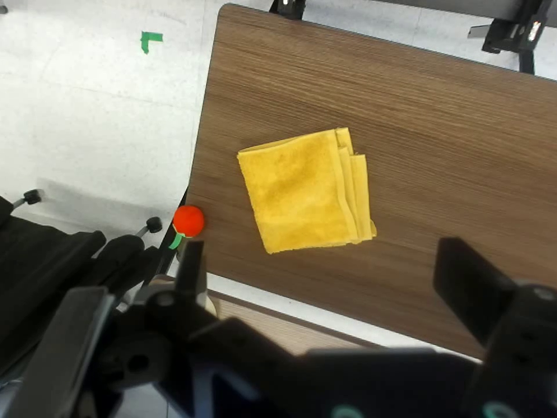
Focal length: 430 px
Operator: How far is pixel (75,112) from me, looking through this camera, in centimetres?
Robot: 146.9 centimetres
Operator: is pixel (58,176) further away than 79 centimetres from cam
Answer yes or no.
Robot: Yes
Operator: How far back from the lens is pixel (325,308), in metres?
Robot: 0.764 metres
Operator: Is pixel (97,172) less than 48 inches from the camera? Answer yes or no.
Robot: No
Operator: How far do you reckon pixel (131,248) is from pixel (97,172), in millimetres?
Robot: 350 millimetres
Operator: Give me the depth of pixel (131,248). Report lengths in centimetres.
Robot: 143.2 centimetres
